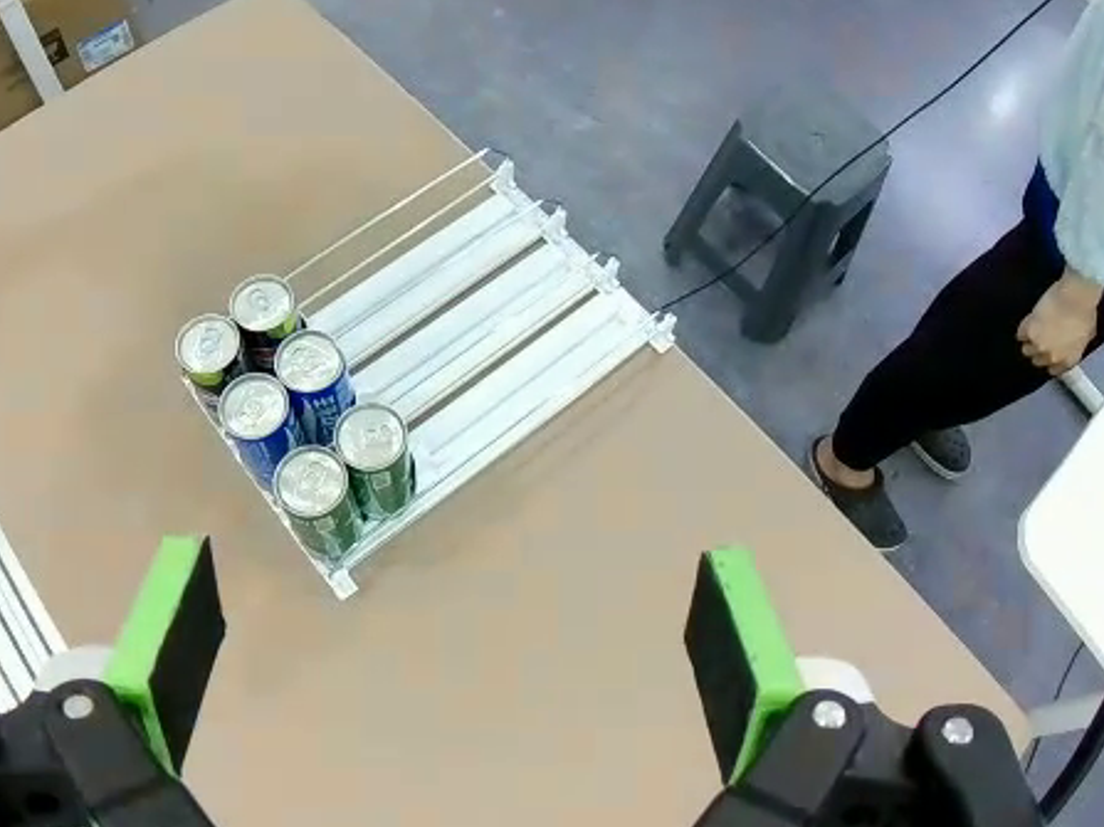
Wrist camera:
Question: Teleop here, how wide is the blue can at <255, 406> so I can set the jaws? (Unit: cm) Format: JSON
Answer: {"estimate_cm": 4.9}

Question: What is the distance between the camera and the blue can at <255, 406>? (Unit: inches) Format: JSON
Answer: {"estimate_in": 24.8}

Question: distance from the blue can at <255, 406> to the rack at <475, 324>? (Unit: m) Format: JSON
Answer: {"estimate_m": 0.257}

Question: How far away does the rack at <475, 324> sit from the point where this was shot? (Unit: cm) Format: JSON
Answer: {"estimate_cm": 81.7}

